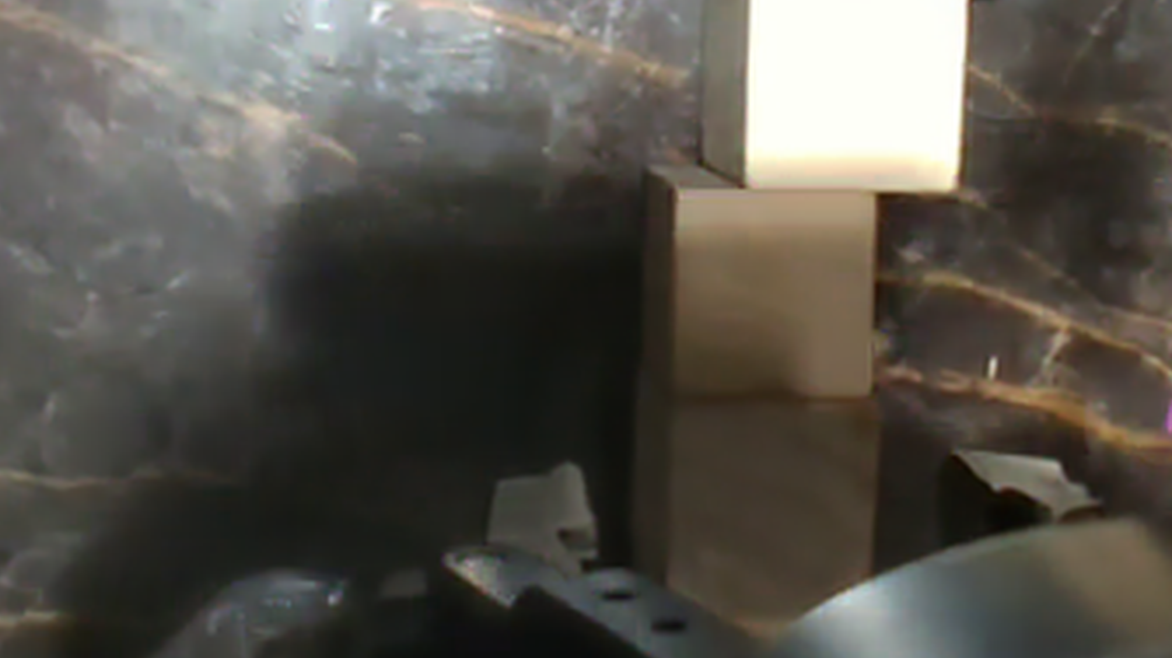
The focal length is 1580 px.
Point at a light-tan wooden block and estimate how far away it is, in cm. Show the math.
Location: (760, 253)
Endpoints: (645, 283), (872, 283)
Apparent span = 872 - 645 = 227 px
Real span ~ 3.2 cm
Depth = focal length * real span / apparent span = 1580 * 3.2 / 227 = 22.3 cm
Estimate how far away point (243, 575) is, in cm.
24.9
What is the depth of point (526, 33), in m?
0.243
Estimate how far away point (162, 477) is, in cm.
24.6
